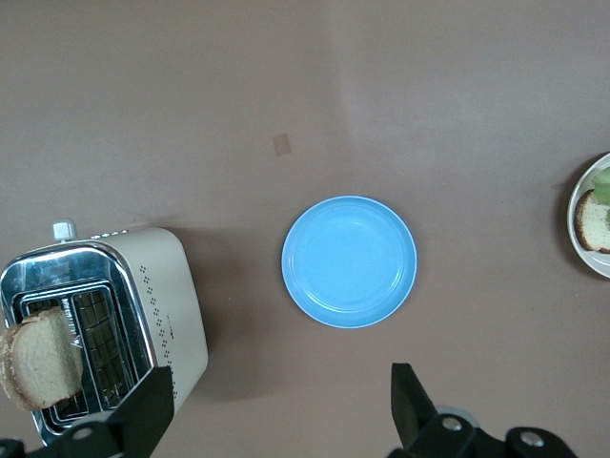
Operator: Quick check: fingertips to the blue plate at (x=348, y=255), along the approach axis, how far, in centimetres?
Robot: around 39 centimetres
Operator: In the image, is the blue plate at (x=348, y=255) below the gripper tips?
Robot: no
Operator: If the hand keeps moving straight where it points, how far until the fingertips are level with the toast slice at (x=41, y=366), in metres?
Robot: around 0.21 metres
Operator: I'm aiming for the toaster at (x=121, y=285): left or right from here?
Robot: left
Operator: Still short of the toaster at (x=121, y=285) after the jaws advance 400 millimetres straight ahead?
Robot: no
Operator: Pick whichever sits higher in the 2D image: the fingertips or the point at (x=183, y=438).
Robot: the fingertips
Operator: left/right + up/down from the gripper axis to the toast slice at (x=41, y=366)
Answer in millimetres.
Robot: left: 271 millimetres and down: 98 millimetres
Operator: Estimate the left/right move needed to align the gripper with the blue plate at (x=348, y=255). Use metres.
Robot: right: 0.07 metres
